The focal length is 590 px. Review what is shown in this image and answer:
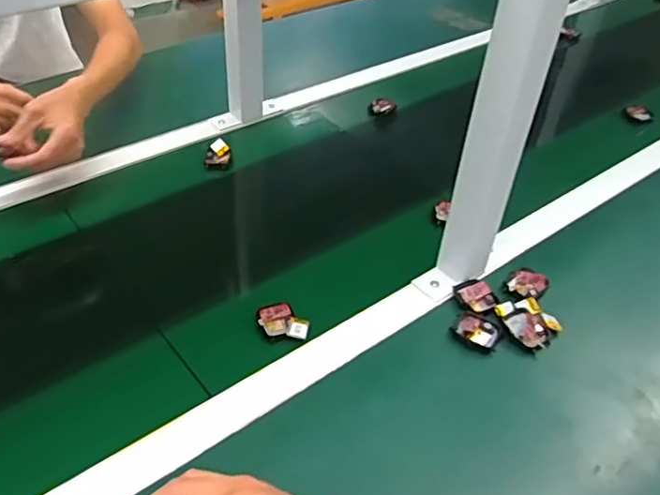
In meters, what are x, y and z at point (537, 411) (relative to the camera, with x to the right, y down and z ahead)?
(0.182, 0.144, 0.538)

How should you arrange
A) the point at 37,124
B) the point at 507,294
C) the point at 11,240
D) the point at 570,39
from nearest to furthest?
the point at 507,294, the point at 37,124, the point at 11,240, the point at 570,39

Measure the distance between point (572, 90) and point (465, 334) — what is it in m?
0.993

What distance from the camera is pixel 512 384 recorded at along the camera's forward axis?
0.556 meters

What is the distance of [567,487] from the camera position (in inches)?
19.65

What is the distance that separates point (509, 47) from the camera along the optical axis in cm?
49.0

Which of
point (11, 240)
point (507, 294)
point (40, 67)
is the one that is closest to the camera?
point (507, 294)

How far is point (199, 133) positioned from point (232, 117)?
5.7 cm

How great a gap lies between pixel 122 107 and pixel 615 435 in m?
0.929

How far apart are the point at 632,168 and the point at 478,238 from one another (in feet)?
2.066

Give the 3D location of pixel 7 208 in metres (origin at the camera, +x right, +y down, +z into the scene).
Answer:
(-0.421, -0.051, 0.751)

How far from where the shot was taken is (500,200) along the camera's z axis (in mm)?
590

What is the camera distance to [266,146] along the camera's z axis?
0.918 meters

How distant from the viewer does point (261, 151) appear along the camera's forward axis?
3.020 feet

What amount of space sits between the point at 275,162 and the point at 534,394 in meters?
0.543

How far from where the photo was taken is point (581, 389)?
56.6 centimetres

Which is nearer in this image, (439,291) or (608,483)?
(608,483)

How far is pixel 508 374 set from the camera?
566 millimetres

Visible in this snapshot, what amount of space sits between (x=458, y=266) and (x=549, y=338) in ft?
0.374

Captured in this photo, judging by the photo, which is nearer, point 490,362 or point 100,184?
point 490,362

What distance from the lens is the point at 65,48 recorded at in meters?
1.062

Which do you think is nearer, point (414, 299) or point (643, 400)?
point (643, 400)

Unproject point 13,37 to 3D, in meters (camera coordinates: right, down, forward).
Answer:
(-0.527, -0.349, 0.953)
